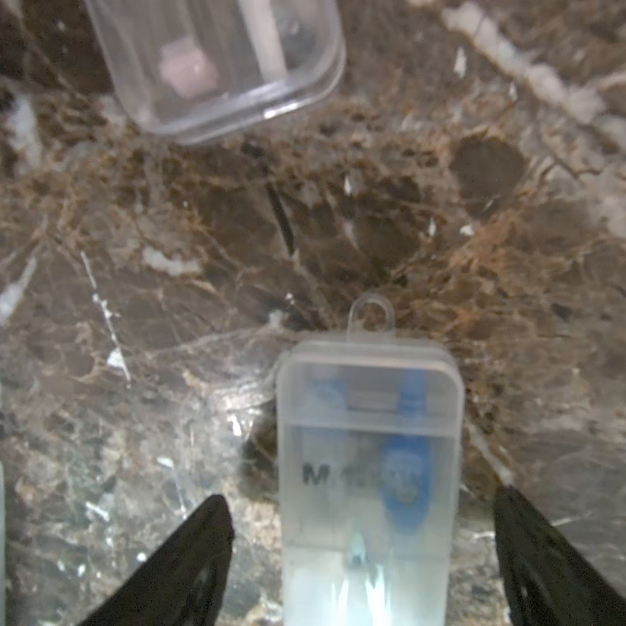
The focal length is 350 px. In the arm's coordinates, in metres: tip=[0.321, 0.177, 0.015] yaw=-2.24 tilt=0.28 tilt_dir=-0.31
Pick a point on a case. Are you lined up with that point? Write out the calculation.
Case: at (364, 583)
Going straight down, the gripper lands at: (362, 510)
Gap right in the picture ≈ 0.001 m
Gap up in the picture ≈ -0.012 m
Picture right, in the arm's axes = (cos(yaw), sin(yaw)) = (cos(-2.24), sin(-2.24)) = (-0.620, -0.784)
Picture up, in the arm's axes = (-sin(yaw), cos(yaw)) = (0.784, -0.620)
Move = gap right × picture right + gap up × picture up = 0.001 × (-0.620, -0.784) + (-0.012) × (0.784, -0.620) = (-0.010, 0.007) m
Target = tip + move = (0.321, 0.177) + (-0.010, 0.007) = (0.311, 0.184) m
Distance to move = √((-0.010)² + 0.007²) = 0.012 m
Lined up (within 0.02 m)? 0.012 < 0.02, so yes
